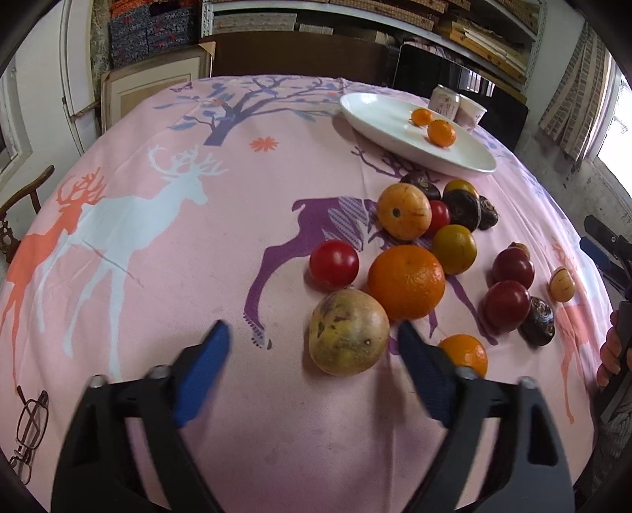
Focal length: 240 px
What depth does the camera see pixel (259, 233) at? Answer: About 16.8 cm from the camera.
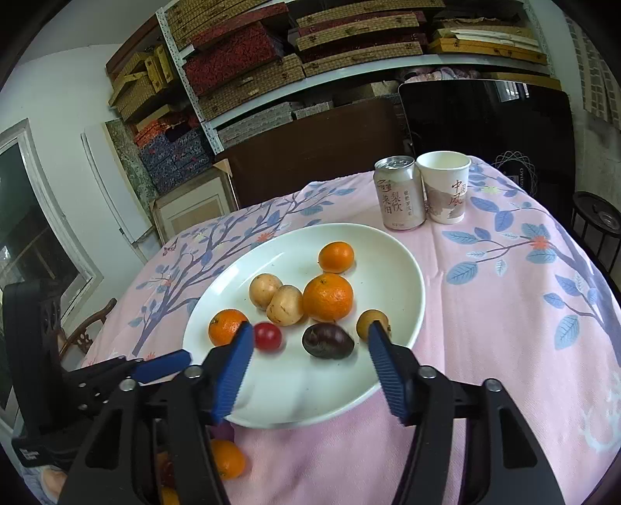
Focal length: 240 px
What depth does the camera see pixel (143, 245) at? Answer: About 124.7 cm from the camera.
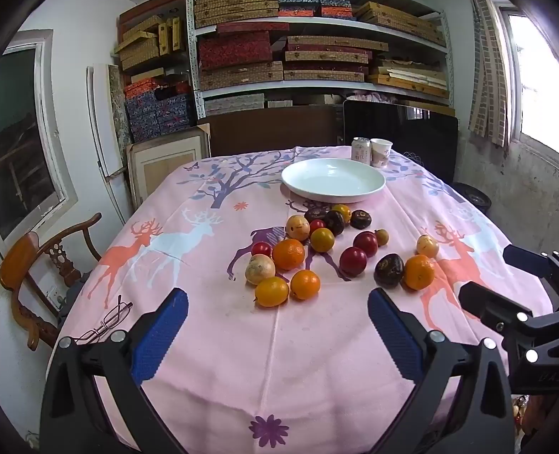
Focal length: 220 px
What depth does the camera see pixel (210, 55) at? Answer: About 95.1 cm from the camera.
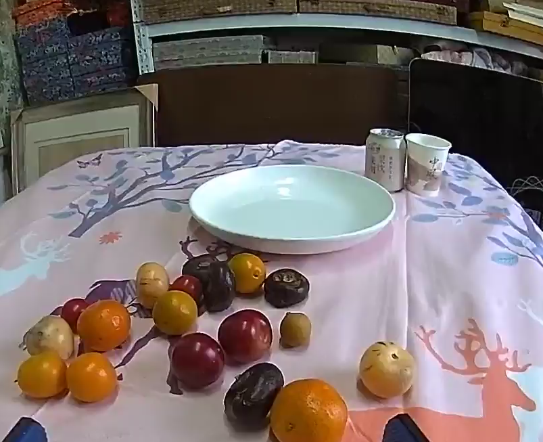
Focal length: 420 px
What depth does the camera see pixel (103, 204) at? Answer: About 61.6 cm from the camera.
